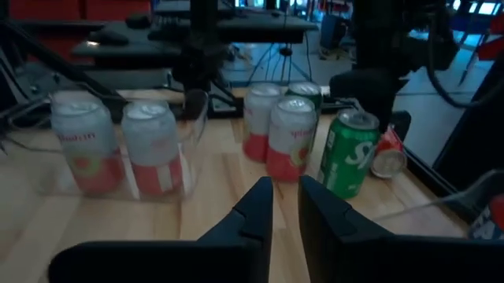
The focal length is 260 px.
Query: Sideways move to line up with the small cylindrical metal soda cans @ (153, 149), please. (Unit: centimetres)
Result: The lateral shift required before the jaws line up with the small cylindrical metal soda cans @ (153, 149) is 13.5 centimetres to the left.
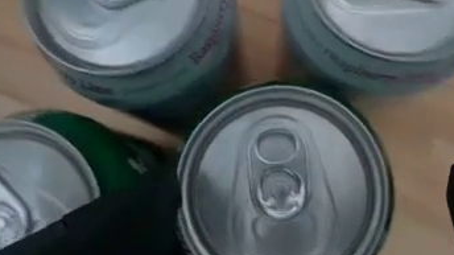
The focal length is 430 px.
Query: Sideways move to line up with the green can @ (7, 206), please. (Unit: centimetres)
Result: The lateral shift required before the jaws line up with the green can @ (7, 206) is 7.6 centimetres to the left.
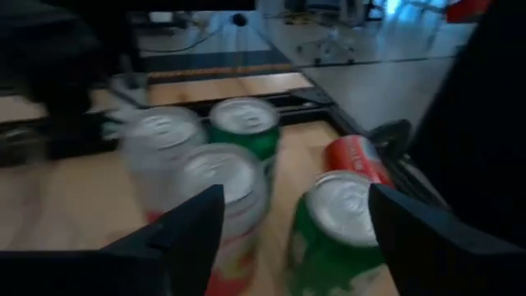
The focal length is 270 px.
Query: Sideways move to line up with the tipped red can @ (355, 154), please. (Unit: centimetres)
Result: The lateral shift required before the jaws line up with the tipped red can @ (355, 154) is 8.6 centimetres to the right.
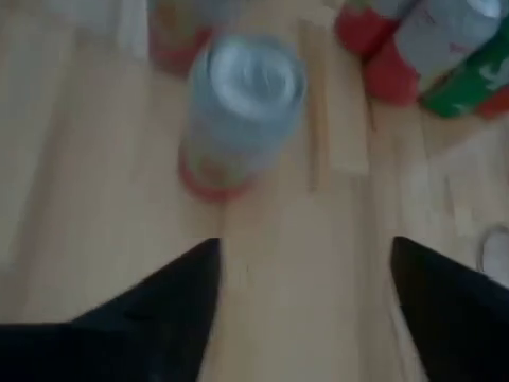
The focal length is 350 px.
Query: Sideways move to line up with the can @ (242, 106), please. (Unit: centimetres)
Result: The lateral shift required before the jaws line up with the can @ (242, 106) is 2.3 centimetres to the left.
